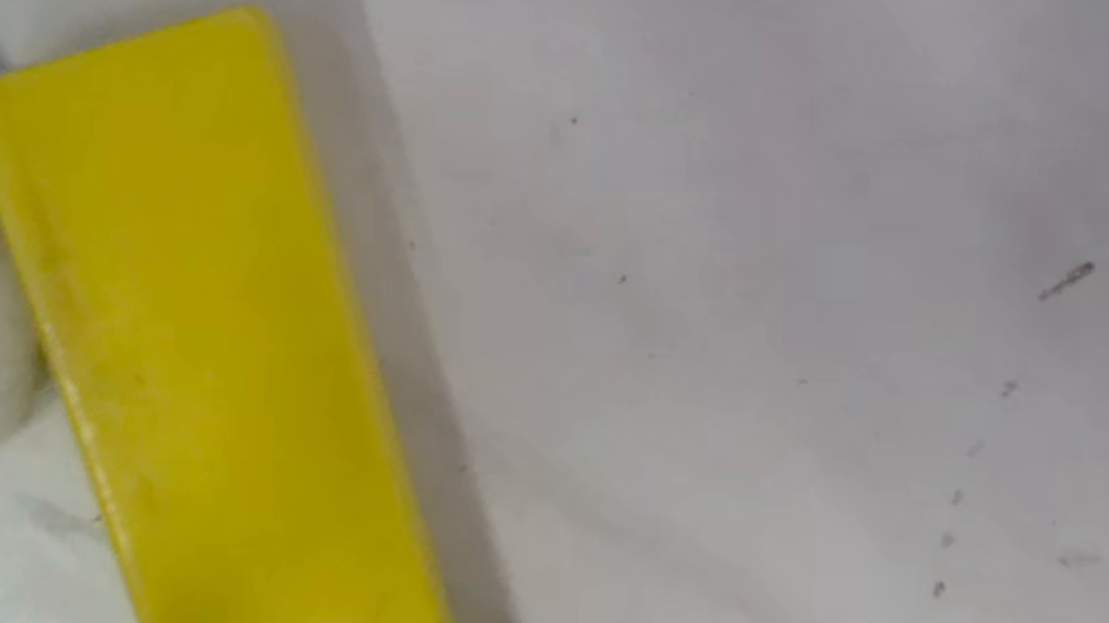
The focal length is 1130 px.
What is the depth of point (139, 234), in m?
0.11
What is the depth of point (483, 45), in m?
0.13
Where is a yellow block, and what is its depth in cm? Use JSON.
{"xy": [139, 142], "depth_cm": 11.2}
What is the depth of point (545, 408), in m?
0.14
